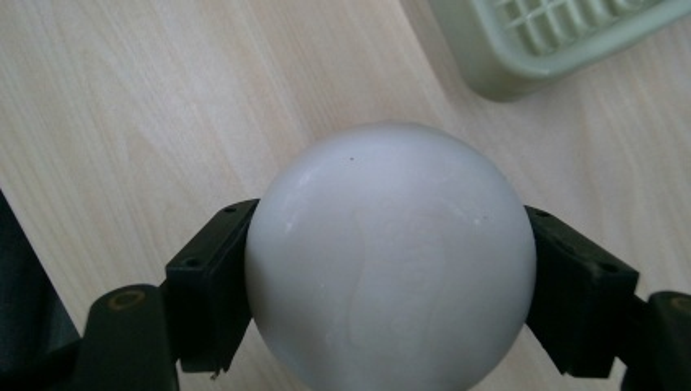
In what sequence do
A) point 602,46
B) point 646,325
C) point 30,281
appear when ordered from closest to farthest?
point 646,325 → point 602,46 → point 30,281

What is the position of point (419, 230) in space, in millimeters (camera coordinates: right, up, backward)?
(14, -6, -65)

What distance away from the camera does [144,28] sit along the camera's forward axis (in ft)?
0.526

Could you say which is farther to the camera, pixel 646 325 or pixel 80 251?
pixel 80 251

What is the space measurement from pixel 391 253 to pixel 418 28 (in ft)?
0.417

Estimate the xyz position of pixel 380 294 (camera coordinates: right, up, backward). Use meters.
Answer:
(0.007, -0.018, -0.066)

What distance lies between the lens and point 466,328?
0.067 m

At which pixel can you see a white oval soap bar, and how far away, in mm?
(390, 261), 65 mm

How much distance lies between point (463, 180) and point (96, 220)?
0.172 metres

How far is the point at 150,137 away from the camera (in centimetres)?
16.4

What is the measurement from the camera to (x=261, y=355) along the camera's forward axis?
16.9 centimetres

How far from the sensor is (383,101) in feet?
0.523

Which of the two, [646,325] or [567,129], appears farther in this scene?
[567,129]

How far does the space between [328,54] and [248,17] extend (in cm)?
4.0

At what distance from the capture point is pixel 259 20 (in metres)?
0.159

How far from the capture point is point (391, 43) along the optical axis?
158mm

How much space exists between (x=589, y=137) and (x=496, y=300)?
0.423 ft

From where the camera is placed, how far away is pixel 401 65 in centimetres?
15.8
